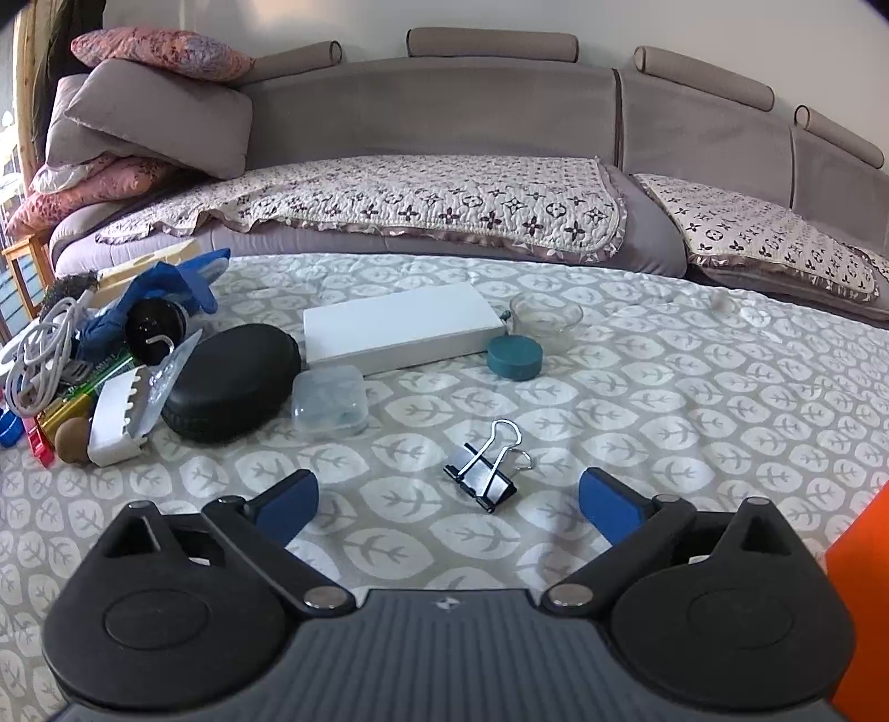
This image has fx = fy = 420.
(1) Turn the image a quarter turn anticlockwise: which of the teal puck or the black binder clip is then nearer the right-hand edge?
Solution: The black binder clip.
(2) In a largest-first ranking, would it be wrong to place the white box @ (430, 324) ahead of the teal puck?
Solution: No.
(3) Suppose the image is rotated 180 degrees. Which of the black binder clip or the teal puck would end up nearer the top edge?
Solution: The black binder clip.
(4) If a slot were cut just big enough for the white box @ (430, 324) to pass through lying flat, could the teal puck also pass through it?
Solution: Yes.
